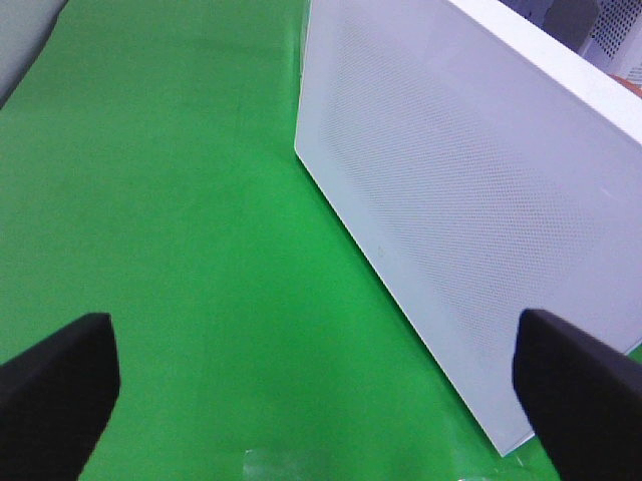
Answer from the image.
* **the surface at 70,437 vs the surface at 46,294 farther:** the surface at 46,294
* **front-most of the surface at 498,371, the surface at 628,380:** the surface at 628,380
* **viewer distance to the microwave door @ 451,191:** 12.6 inches
